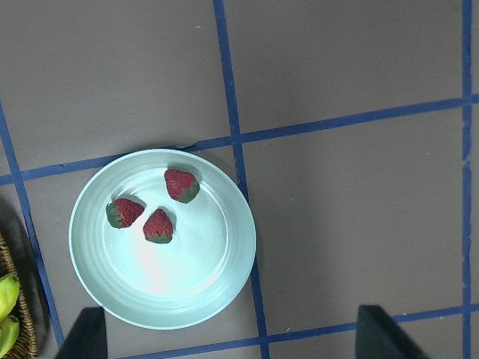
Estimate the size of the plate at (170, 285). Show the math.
True size ≈ 19.5 cm
Edges: (69, 239), (255, 239)
Size in the image = 255 - 69 = 186 px
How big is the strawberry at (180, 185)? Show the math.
True size ≈ 3.3 cm
Edges: (166, 182), (198, 190)
Size in the image = √((198 - 166)² + (190 - 182)²) = 33 px
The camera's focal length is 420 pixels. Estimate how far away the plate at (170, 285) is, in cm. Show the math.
Depth = focal length · true size / size in the image = 420 · 19.5 / 186 = 44.0 cm
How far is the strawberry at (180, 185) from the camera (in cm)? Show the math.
Depth = focal length · true size / size in the image = 420 · 3.3 / 33 = 42.0 cm
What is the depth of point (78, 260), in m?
0.446
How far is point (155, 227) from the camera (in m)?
0.432
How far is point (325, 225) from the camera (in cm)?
45.8
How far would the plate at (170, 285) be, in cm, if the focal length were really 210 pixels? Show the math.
Depth = focal length · true size / size in the image = 210 · 19.5 / 186 = 22.0 cm
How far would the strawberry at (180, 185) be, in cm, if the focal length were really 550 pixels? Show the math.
Depth = focal length · true size / size in the image = 550 · 3.3 / 33 = 55.0 cm
